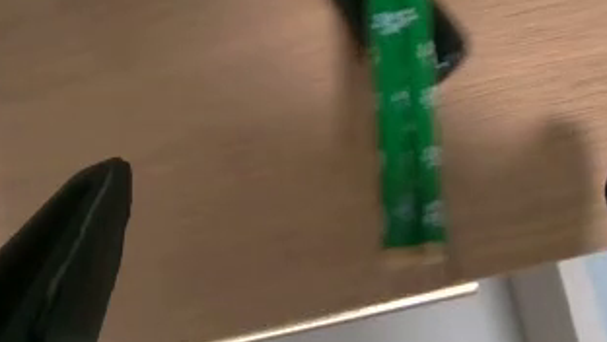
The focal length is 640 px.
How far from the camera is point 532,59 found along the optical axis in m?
0.138

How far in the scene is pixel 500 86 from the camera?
0.138 meters

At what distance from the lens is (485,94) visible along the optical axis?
5.43 inches

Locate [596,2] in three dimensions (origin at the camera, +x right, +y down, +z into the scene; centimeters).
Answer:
(6.5, -3.7, 13.9)

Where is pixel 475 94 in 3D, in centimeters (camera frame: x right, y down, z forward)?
(3.8, -1.7, 13.8)

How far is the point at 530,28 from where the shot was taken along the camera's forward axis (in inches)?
5.47

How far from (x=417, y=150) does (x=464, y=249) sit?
24 mm

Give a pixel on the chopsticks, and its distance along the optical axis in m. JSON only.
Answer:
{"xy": [401, 115], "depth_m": 0.135}

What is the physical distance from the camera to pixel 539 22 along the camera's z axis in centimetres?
13.9

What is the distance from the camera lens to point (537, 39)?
0.454ft

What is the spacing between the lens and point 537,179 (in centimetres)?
13.5

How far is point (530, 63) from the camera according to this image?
5.43 inches
